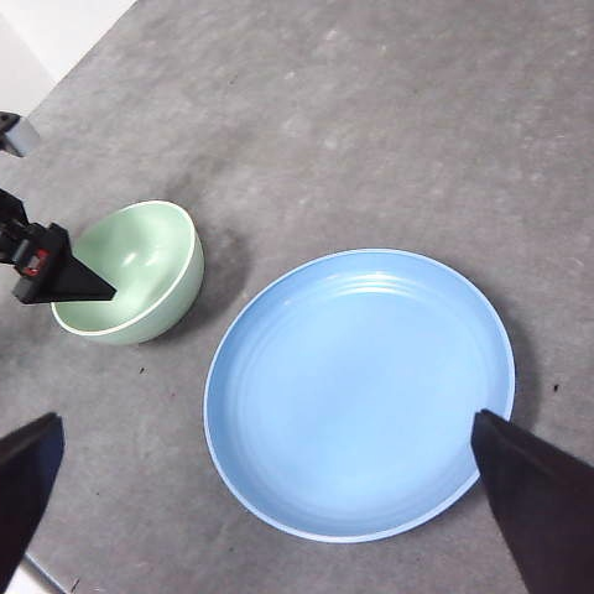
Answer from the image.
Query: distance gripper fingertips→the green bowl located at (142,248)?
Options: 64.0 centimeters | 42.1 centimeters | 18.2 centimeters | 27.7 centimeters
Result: 42.1 centimeters
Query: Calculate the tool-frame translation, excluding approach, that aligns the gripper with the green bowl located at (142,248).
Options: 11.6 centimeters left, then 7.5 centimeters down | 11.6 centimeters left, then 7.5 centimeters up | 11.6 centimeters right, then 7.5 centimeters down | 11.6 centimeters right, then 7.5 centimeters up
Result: 11.6 centimeters left, then 7.5 centimeters down
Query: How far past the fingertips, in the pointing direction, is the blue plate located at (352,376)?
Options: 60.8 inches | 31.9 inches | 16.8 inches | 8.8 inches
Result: 8.8 inches
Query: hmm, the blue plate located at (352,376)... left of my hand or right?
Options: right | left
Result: right
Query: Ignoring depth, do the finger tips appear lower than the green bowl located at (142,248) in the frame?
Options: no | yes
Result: yes
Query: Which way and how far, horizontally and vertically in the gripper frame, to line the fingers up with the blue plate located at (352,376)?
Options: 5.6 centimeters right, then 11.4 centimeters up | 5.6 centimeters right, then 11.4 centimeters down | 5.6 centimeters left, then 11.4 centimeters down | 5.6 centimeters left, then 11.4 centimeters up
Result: 5.6 centimeters right, then 11.4 centimeters down
